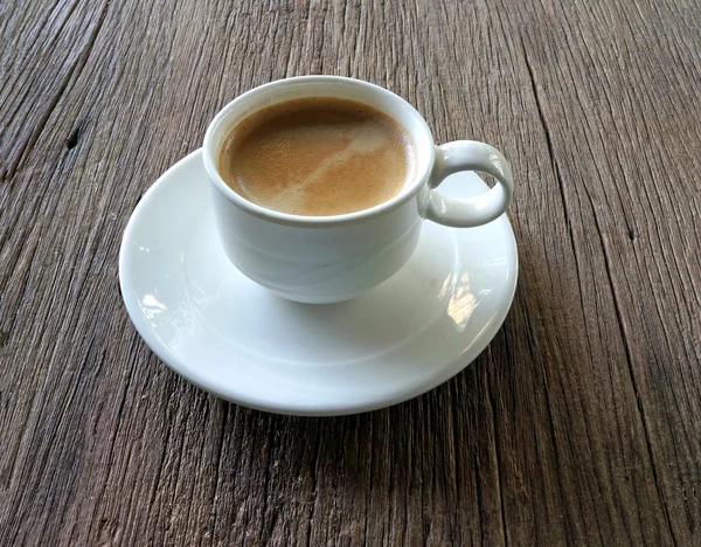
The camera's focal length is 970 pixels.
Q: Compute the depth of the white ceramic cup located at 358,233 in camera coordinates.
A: I'd estimate 0.317 meters.
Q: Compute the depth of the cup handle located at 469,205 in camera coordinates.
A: I'd estimate 0.352 meters.
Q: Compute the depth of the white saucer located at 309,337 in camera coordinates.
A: I'd estimate 0.342 meters.
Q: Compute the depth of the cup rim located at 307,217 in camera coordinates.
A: I'd estimate 0.312 meters.
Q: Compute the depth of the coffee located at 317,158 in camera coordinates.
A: I'd estimate 0.360 meters.
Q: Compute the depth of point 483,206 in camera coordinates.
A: I'd estimate 0.351 meters.
